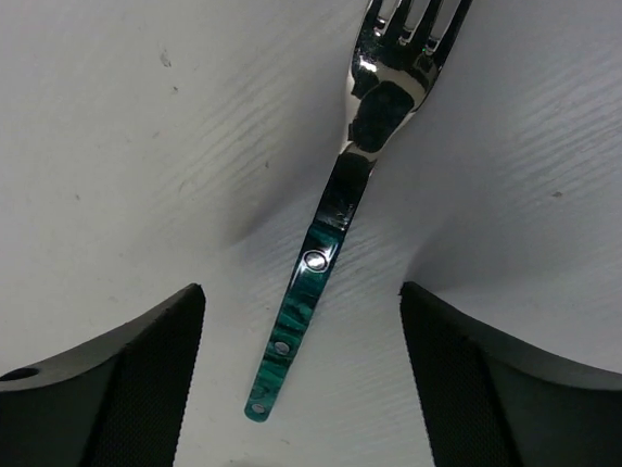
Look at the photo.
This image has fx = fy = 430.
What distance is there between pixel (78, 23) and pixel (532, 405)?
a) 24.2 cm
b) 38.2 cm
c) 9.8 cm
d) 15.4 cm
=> d)
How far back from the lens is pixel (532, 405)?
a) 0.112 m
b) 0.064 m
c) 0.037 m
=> b)
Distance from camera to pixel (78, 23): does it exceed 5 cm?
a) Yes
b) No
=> a)
